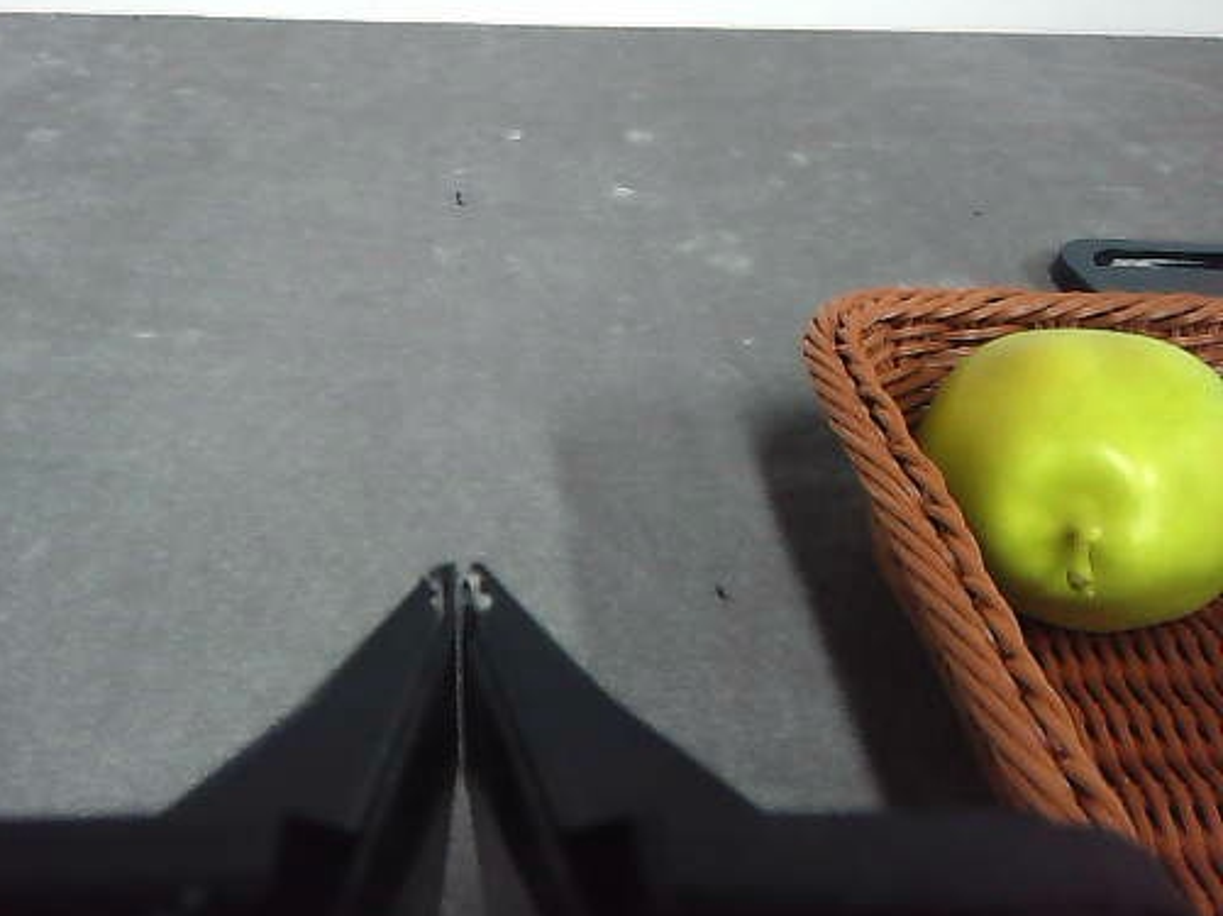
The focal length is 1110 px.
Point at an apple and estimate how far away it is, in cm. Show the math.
Location: (1072, 438)
Opposite edges: (1070, 330), (1070, 626)
Apparent size = 626 - 330 = 296 px
Actual size ≈ 6.7 cm
Depth = focal length × actual size / apparent size = 1110 × 6.7 / 296 = 25.1 cm
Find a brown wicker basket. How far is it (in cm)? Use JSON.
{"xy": [1143, 753], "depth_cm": 24.2}
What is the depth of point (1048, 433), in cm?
23.8
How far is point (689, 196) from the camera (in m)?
0.51
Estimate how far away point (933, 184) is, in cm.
52.8
